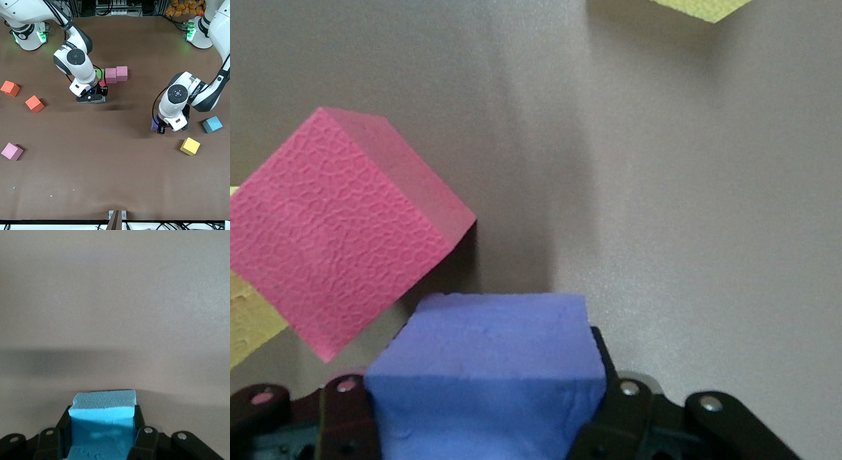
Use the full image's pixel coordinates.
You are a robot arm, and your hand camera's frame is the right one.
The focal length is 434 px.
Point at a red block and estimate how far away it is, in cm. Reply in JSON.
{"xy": [335, 225], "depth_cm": 13.5}
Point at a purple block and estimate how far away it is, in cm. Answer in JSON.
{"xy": [486, 355], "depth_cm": 11.5}
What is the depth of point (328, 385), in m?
0.115
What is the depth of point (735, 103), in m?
0.188
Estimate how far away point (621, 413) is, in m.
0.102
